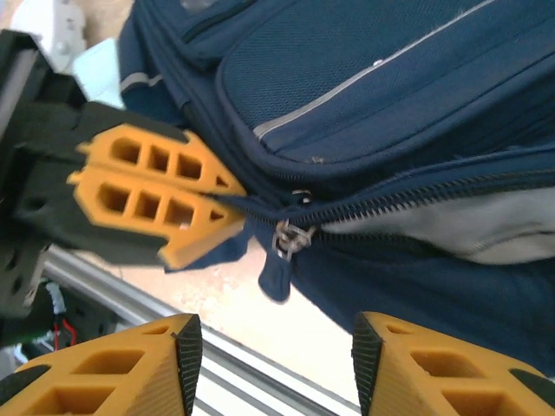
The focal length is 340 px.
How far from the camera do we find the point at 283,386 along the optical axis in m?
0.286

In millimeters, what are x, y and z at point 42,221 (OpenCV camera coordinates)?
(-78, 5, 113)

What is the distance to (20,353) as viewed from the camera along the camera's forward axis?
0.418 meters

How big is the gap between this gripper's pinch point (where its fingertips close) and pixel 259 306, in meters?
0.211

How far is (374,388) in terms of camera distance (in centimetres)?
7.7

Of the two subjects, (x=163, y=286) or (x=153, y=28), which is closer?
(x=153, y=28)

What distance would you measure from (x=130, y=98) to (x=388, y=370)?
24.6cm

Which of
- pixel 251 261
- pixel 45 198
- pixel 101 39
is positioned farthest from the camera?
pixel 101 39

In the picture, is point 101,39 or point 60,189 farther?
point 101,39

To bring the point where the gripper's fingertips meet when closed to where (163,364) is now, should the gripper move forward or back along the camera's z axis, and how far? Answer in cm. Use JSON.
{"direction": "back", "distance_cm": 2.7}

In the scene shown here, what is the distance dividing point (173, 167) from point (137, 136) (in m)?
0.018

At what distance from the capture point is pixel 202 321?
1.048ft

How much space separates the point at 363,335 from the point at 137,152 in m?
0.105

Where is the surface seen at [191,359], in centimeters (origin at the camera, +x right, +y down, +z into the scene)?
(-2.1, 3.8, 8.5)

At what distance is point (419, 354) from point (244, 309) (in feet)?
0.813

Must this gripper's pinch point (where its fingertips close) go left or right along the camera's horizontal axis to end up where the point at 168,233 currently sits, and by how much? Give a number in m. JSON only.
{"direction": "left", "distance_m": 0.040}

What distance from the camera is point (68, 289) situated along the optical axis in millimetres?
382

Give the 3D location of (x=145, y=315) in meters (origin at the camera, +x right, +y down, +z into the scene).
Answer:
(-0.132, 0.112, 0.346)

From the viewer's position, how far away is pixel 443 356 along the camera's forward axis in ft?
0.231

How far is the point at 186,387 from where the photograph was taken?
0.268ft

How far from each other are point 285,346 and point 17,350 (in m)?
0.360

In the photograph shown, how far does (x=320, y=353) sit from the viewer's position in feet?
0.901

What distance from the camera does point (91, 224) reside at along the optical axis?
11.5 centimetres

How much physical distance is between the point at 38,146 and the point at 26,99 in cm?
2.6

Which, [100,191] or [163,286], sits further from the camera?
[163,286]

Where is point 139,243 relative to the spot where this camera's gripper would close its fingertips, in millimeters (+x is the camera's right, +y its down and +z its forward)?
(-49, -21, 26)

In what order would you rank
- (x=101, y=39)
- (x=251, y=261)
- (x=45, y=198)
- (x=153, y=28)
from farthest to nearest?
(x=101, y=39)
(x=251, y=261)
(x=153, y=28)
(x=45, y=198)
